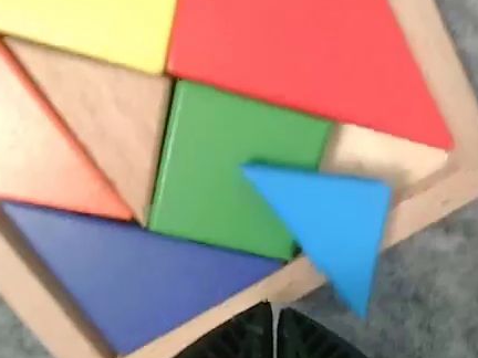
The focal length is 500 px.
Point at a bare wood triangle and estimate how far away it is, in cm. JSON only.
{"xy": [104, 113], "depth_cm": 11.5}
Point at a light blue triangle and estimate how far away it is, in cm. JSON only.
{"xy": [331, 223], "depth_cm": 12.1}
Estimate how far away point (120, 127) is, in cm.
11.6
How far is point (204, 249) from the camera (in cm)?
12.6
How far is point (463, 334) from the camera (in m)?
0.15
